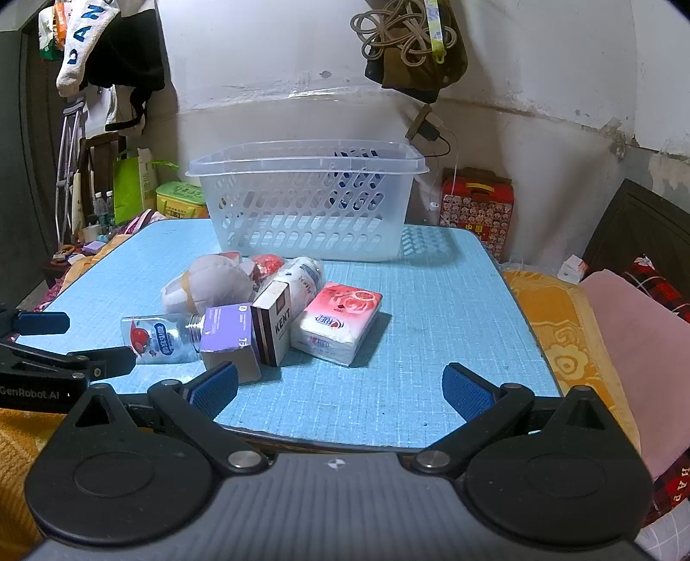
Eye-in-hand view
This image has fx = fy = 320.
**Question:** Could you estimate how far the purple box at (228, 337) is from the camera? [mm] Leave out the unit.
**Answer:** 217

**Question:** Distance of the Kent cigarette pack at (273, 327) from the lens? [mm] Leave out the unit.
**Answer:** 229

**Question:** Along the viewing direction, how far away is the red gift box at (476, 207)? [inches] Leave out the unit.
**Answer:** 40.4

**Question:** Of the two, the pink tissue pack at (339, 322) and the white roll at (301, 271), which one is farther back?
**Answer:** white roll

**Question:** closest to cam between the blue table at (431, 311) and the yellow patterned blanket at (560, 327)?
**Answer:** blue table

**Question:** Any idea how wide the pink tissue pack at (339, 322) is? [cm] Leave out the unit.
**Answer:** 5.4

